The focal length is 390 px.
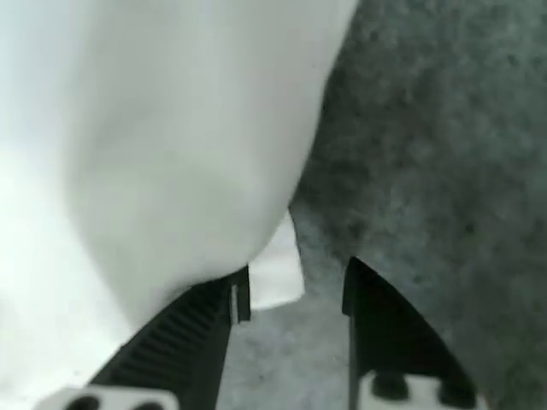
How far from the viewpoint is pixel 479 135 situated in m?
0.11

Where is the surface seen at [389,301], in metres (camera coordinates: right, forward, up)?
(0.032, 0.100, -0.026)

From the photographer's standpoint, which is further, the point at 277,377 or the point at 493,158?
the point at 277,377

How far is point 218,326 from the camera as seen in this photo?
101 millimetres

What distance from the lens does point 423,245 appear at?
126 millimetres

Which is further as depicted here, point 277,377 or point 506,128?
point 277,377

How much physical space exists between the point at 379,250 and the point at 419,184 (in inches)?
1.01

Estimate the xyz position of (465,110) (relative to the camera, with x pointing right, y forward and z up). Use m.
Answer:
(0.052, 0.103, 0.024)

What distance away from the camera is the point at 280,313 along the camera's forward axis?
139 millimetres

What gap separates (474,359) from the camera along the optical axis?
0.508ft

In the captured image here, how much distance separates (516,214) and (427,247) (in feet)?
0.09

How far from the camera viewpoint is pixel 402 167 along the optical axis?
4.36 inches

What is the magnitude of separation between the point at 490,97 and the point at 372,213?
0.04 metres

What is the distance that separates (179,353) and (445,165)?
0.284 feet

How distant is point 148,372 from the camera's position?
0.275 feet

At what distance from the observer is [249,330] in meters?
0.14

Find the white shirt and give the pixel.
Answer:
[172, 145]

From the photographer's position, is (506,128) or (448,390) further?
(506,128)
